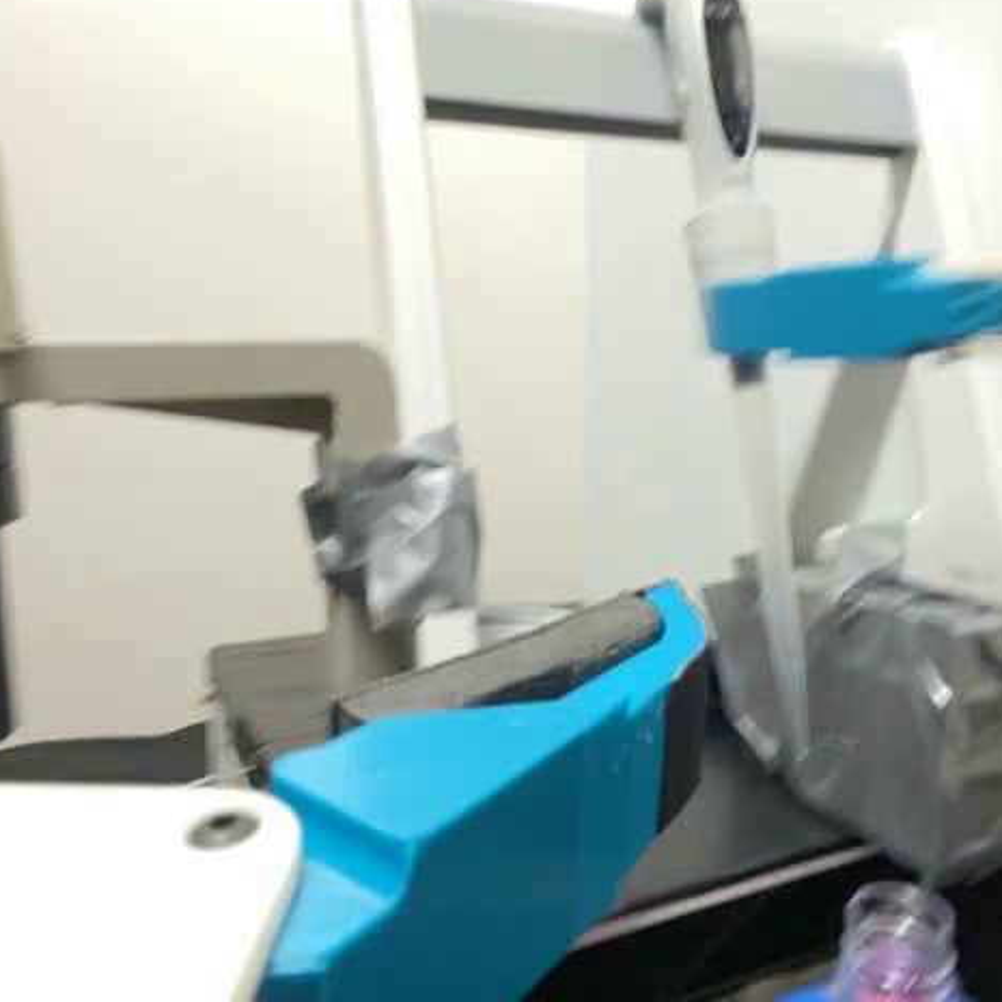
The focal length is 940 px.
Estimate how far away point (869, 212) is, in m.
0.513
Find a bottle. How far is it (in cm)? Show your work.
Position in the image: (899, 925)
Opposite edges: (841, 941), (953, 941)
Apparent span = 953 - 841 = 112 px
Physical span ≈ 3.8 cm
Depth = focal length · physical span / apparent span = 940 · 3.8 / 112 = 31.9 cm
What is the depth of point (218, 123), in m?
0.910
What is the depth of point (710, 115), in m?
0.378
